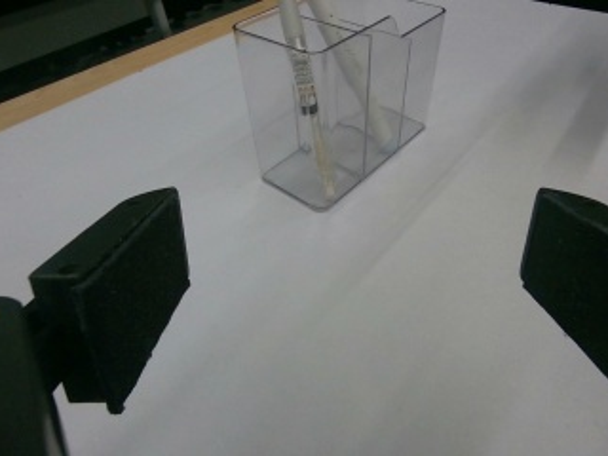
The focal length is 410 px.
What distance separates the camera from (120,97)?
38.3 cm

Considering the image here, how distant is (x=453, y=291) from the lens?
0.21m

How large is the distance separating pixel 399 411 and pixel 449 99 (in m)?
0.27

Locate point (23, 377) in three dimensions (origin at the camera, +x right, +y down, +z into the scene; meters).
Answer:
(-0.034, 0.018, 0.052)

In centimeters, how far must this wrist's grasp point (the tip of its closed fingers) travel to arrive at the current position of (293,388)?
10.4

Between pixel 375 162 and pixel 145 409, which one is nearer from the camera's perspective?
pixel 145 409

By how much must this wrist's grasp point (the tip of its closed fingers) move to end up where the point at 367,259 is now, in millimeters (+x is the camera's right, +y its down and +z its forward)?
(21, 16, 122)

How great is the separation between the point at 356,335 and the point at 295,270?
5.2cm

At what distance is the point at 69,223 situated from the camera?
0.899ft

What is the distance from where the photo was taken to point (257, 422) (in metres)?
0.18

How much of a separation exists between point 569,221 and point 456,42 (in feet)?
1.33

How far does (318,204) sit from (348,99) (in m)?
0.07

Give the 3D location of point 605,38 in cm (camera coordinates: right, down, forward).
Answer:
(30.8, -19.4, 40.3)

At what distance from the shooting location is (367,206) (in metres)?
0.26

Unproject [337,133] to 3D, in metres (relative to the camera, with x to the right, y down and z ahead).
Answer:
(0.019, -0.052, 0.228)

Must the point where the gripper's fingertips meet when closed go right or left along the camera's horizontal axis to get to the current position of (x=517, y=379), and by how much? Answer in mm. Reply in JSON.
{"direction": "right", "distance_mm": 80}

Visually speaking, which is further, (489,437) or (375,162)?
(375,162)

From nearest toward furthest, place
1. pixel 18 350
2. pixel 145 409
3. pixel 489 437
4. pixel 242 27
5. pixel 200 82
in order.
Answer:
pixel 18 350
pixel 489 437
pixel 145 409
pixel 242 27
pixel 200 82

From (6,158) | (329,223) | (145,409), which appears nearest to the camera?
(145,409)

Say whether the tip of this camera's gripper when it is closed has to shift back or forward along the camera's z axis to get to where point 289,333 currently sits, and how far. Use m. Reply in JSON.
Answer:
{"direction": "forward", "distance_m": 0.094}

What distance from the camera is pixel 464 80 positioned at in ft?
1.20

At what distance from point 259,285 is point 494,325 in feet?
0.40

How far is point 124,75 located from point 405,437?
0.45 meters

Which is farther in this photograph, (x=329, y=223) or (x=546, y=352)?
(x=329, y=223)

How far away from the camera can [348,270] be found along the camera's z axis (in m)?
0.23

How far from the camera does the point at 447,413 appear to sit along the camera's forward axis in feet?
0.56

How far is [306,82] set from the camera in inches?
7.88
